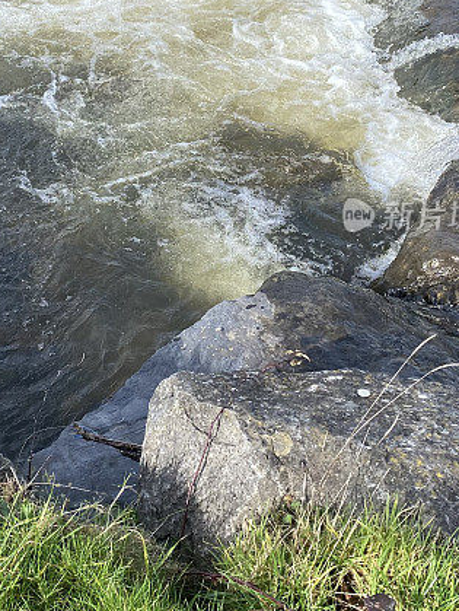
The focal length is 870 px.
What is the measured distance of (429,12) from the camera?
7.67 meters

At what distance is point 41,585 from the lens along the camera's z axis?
2.52 metres

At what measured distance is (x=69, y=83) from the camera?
7.03 metres

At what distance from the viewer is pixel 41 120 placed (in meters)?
6.63

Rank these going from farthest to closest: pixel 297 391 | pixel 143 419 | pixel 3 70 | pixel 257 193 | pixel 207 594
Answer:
1. pixel 3 70
2. pixel 257 193
3. pixel 143 419
4. pixel 297 391
5. pixel 207 594

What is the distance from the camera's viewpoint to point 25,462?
405cm

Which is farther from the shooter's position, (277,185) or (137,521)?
(277,185)

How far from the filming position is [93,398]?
466 centimetres

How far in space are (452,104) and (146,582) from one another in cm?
508

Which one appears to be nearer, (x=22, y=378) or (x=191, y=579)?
(x=191, y=579)

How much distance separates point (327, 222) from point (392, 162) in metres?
0.86

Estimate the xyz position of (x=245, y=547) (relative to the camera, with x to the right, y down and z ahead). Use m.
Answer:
(0.04, 0.71, 2.69)

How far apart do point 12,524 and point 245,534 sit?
0.73m

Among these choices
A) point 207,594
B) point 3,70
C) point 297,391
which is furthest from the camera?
point 3,70

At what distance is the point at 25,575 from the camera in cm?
254

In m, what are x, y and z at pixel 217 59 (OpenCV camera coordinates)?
(-0.10, -2.13, 7.39)

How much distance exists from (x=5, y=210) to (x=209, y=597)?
3.78 m

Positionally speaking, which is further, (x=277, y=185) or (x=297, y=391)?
(x=277, y=185)

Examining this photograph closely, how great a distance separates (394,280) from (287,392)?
6.65 ft

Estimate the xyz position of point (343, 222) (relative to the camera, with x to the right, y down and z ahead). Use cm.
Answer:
(75, -56, 585)

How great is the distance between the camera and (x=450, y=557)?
8.59 feet

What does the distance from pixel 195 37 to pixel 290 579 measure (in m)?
6.04

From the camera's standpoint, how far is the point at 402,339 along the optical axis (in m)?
4.08
